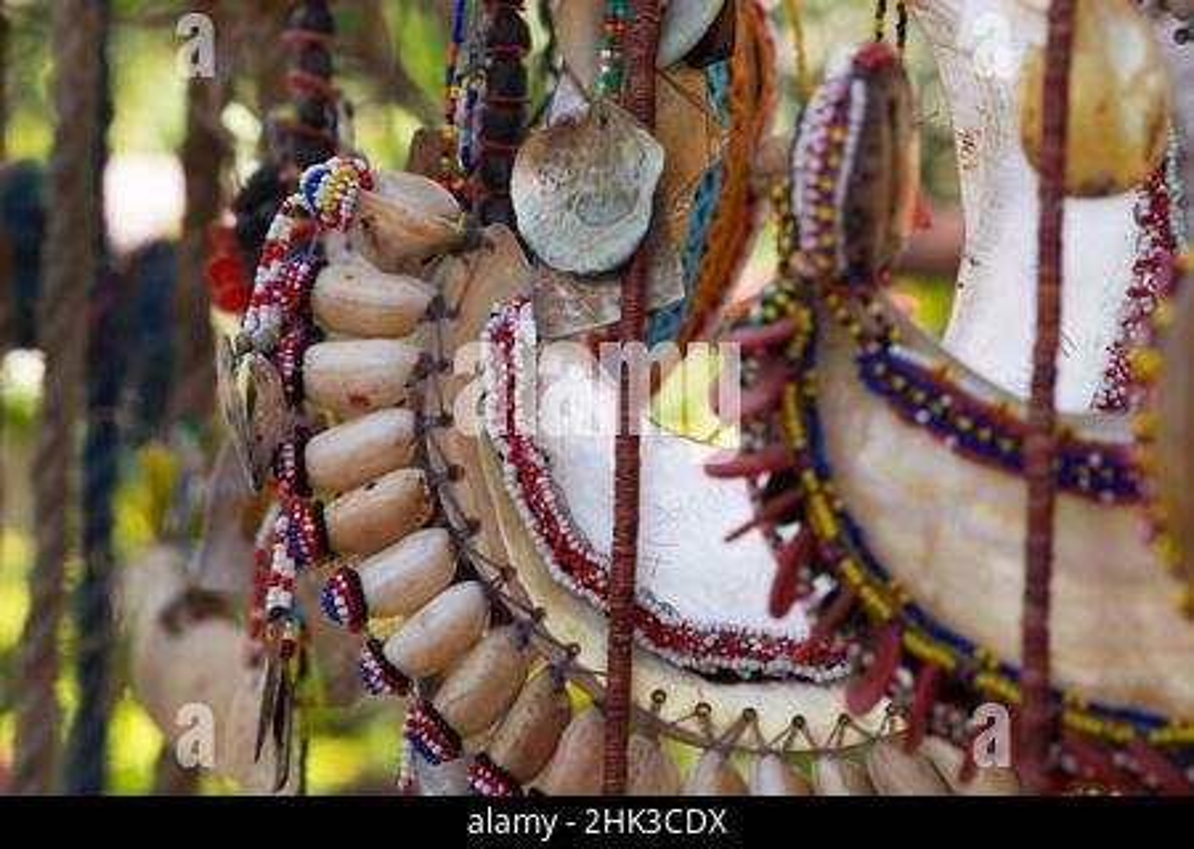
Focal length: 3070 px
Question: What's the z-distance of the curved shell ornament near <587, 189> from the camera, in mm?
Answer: About 740 mm.

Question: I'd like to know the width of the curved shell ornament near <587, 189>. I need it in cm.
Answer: About 4.1 cm.

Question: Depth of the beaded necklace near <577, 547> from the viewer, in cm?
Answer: About 76.6 cm.

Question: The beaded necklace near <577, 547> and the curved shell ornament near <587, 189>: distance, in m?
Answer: About 0.091 m.

